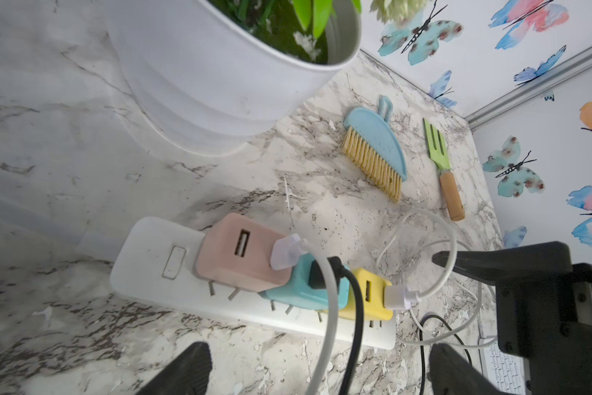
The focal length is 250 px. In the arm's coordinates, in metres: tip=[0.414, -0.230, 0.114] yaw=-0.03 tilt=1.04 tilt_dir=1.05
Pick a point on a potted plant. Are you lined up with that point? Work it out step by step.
Potted plant: at (226, 56)
Where the gripper would land if lowered straight down: (227, 339)
Error right in the picture ≈ -0.054 m
Error up in the picture ≈ 0.099 m
Picture right, in the arm's axes = (cos(yaw), sin(yaw)) = (cos(-0.03), sin(-0.03)) = (1.000, -0.030)
Picture up, in the arm's axes = (-sin(yaw), cos(yaw)) = (0.030, 1.000)
Move = error right × picture right + error up × picture up = -0.054 × (1.000, -0.030) + 0.099 × (0.030, 1.000) = (-0.051, 0.101) m
New position = tip + move = (0.414, -0.230) + (-0.051, 0.101) = (0.363, -0.129) m
Distance to move = √((-0.051)² + 0.101²) = 0.113 m
Lined up (within 0.02 m)? 0.113 ≥ 0.02, so no
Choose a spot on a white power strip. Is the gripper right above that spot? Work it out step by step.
White power strip: at (153, 273)
Where the gripper would land if lowered straight down: (227, 339)
Error right in the picture ≈ -0.054 m
Error up in the picture ≈ 0.032 m
Picture right, in the arm's axes = (cos(yaw), sin(yaw)) = (cos(-0.03), sin(-0.03)) = (1.000, -0.030)
Picture up, in the arm's axes = (-sin(yaw), cos(yaw)) = (0.030, 1.000)
Move = error right × picture right + error up × picture up = -0.054 × (1.000, -0.030) + 0.032 × (0.030, 1.000) = (-0.053, 0.034) m
New position = tip + move = (0.414, -0.230) + (-0.053, 0.034) = (0.361, -0.196) m
Distance to move = √((-0.053)² + 0.034²) = 0.063 m
Lined up (within 0.02 m)? 0.063 ≥ 0.02, so no
